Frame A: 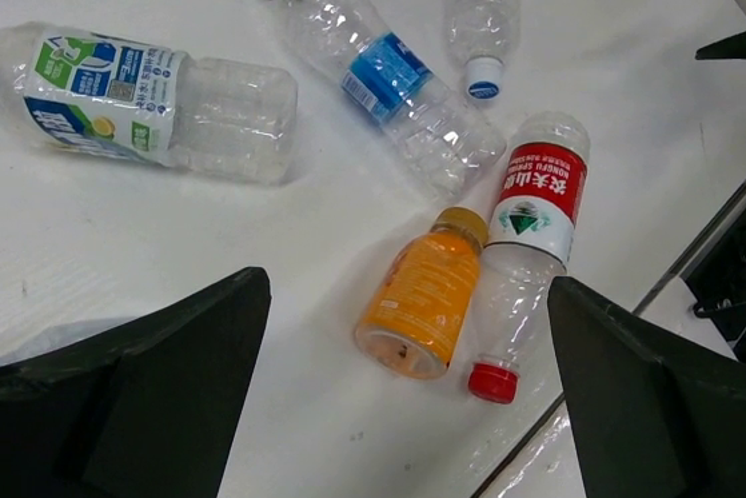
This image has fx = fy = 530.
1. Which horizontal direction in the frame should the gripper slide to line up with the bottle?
Left
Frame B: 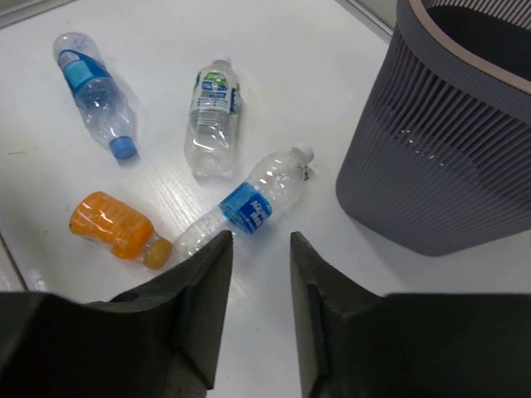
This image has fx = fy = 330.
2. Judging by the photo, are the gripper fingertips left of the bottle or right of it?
Right
